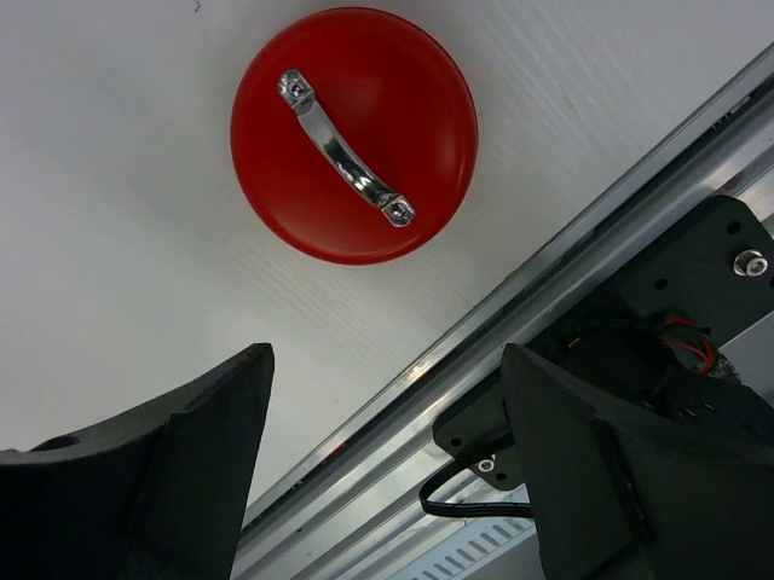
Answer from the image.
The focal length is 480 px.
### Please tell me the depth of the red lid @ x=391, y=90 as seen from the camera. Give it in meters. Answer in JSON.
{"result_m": 0.187}

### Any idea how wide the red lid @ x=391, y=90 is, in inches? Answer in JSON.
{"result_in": 4.0}

